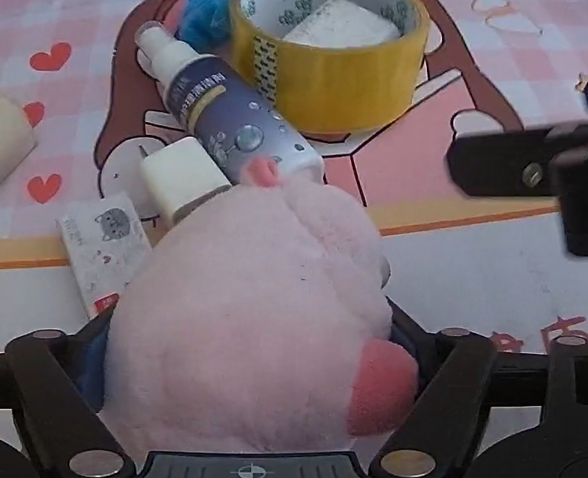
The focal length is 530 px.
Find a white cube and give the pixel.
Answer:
[182,180]

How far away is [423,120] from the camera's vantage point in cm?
25.0

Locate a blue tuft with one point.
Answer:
(211,16)

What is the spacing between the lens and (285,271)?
11.3cm

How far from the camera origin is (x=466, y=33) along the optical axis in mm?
287

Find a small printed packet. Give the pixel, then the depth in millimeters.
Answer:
[104,244], 190 millimeters

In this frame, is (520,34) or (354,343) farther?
(520,34)

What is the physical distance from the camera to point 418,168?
9.23 inches

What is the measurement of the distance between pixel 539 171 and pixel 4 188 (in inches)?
8.53

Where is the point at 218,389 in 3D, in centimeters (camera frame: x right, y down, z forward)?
(-1.4, 2.9, 9.8)

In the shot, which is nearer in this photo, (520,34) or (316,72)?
(316,72)

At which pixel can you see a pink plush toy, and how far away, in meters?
[254, 315], 0.105 meters

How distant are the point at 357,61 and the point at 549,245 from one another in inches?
4.57

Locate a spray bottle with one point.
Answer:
[225,115]

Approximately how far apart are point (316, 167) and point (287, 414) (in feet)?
0.387

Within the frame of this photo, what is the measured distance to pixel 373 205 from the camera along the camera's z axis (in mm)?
224

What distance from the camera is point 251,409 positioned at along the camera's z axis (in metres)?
0.098

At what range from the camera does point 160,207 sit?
7.59 inches

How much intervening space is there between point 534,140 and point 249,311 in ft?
0.257

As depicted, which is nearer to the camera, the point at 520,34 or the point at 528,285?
the point at 528,285

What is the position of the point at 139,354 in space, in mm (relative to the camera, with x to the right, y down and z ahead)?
(-31, 24, 104)

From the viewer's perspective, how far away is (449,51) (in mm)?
277
